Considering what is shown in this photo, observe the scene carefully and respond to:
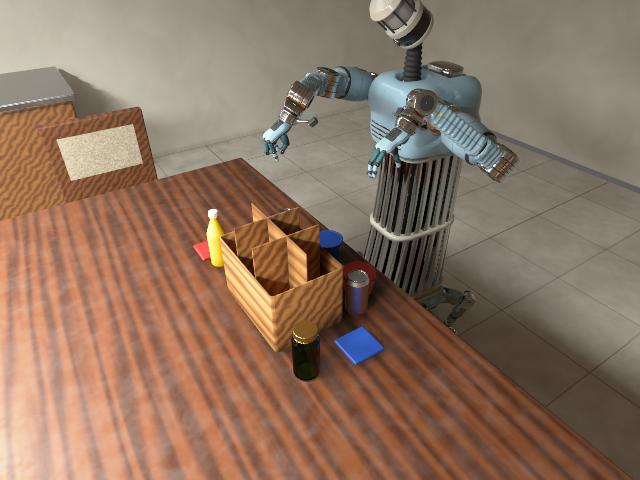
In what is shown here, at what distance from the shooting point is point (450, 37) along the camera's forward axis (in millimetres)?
4651

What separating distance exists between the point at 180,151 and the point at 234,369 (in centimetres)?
342.3

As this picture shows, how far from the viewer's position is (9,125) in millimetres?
2733

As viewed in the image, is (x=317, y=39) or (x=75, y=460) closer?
(x=75, y=460)

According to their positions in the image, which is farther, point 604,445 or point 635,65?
point 635,65

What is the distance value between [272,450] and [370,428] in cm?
22.4

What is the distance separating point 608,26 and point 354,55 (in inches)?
88.98

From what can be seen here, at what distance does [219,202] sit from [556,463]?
1.434 metres

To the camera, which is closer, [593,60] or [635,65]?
[635,65]

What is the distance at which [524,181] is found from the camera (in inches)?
145.93

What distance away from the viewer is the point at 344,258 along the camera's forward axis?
5.166 feet

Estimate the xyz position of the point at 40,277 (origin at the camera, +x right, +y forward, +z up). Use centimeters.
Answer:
(-91.0, 150.7, -12.2)

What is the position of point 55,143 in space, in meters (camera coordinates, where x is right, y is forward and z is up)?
(-1.270, 2.224, 0.463)

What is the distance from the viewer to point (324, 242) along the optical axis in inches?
60.42

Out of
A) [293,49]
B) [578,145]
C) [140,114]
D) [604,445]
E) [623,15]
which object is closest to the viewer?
[604,445]

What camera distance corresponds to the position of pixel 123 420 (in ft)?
3.524

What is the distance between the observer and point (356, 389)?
113.8 cm

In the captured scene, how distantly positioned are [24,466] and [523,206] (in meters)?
3.286

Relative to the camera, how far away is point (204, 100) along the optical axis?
4.136 metres

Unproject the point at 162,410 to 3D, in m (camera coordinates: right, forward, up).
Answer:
(-0.372, 1.095, -0.403)

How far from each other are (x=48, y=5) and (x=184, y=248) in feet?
8.786

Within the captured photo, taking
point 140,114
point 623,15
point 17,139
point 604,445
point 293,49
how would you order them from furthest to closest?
point 293,49
point 623,15
point 17,139
point 140,114
point 604,445

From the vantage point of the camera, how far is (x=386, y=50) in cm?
497.6
